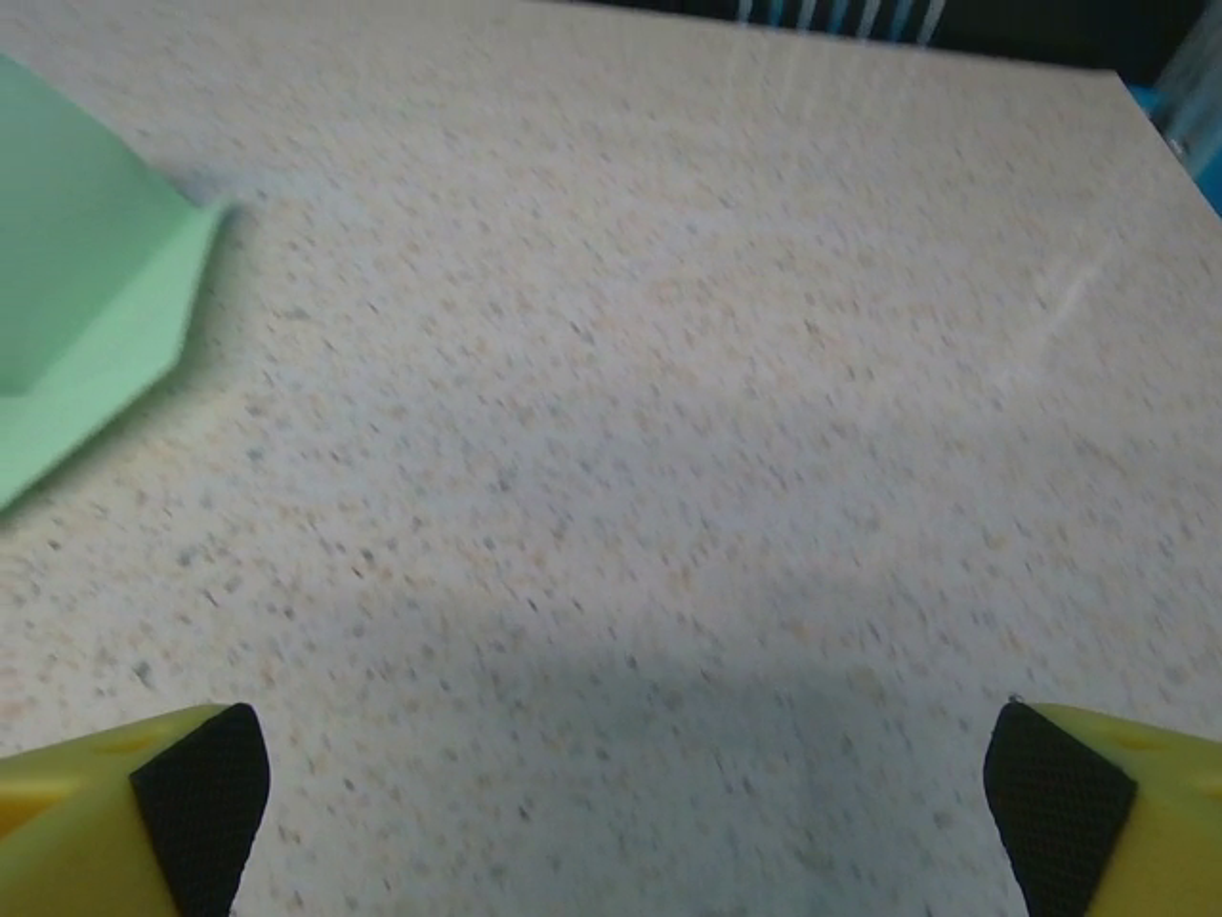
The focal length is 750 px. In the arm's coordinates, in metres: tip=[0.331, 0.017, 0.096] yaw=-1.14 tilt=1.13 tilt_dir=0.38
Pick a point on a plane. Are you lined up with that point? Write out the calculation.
Plane: at (77, 287)
Where the gripper would land if lowered straight down: (582, 875)
Offset right in the picture ~ -0.170 m
Offset up in the picture ~ 0.166 m
Picture right, in the arm's axes = (cos(yaw), sin(yaw)) = (cos(-1.14), sin(-1.14)) = (0.418, -0.909)
Picture up, in the arm's axes = (-sin(yaw), cos(yaw)) = (0.909, 0.418)
Move = offset right * picture right + offset up * picture up = -0.170 * (0.418, -0.909) + 0.166 * (0.909, 0.418) = (0.080, 0.224) m
Goal = tip + move = (0.331, 0.017) + (0.080, 0.224) = (0.411, 0.241) m
Distance to move = sqrt(0.080**2 + 0.224**2) = 0.238 m
Lined up (within 0.02 m)? 0.238 >= 0.02, so no
